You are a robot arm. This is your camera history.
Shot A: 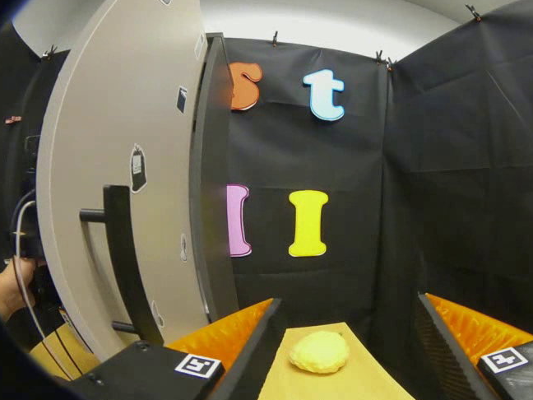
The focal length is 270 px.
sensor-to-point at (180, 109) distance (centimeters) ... 34
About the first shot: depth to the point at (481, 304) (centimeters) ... 46
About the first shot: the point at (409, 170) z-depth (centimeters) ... 79
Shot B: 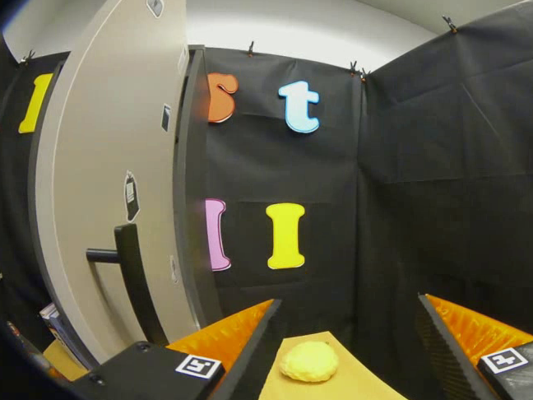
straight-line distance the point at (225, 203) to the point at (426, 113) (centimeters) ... 74
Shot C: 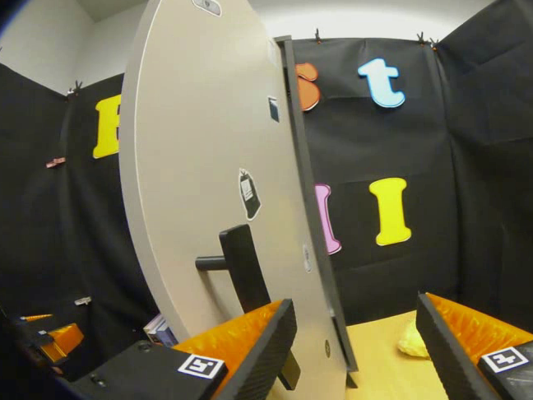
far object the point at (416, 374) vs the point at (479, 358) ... point at (416, 374)
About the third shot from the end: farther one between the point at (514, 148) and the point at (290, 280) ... point at (290, 280)
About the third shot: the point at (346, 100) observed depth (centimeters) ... 85
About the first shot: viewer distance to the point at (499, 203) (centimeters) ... 44
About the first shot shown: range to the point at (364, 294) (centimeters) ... 100
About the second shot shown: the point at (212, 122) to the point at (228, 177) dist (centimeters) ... 23
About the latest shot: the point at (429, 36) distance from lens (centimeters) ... 82
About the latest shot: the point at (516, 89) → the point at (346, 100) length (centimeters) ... 59
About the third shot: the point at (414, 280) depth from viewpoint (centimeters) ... 89
